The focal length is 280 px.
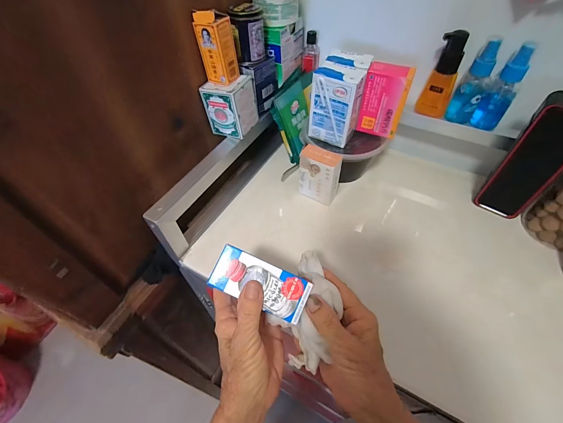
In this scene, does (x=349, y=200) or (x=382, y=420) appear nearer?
(x=382, y=420)

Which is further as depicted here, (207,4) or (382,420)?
(207,4)

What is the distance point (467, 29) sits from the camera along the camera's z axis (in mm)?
387

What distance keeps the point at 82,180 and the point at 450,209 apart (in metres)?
0.518

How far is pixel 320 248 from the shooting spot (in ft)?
1.370

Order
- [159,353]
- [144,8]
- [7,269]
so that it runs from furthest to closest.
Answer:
[159,353]
[144,8]
[7,269]

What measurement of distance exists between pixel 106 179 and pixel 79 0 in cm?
17.3

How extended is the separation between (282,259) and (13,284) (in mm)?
300

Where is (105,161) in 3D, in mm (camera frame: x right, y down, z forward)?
(-202, -57, 321)

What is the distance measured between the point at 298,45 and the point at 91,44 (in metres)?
0.326

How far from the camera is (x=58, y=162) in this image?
0.914 feet

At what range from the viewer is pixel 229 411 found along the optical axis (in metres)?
0.240

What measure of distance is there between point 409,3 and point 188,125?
37.8cm

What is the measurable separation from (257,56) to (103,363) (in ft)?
5.049

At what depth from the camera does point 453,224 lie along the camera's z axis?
0.445 meters

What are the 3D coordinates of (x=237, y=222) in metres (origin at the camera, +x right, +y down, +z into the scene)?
(-0.069, 0.018, 0.447)

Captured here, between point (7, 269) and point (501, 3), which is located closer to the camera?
point (7, 269)

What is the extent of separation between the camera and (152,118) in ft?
1.168

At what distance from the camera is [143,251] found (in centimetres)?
41.9

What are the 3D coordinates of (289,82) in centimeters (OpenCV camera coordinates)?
(1.5, -22.2, 48.5)

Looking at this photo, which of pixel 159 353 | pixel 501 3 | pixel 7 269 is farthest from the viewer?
pixel 159 353

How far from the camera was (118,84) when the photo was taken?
1.004ft

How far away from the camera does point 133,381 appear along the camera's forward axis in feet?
4.472
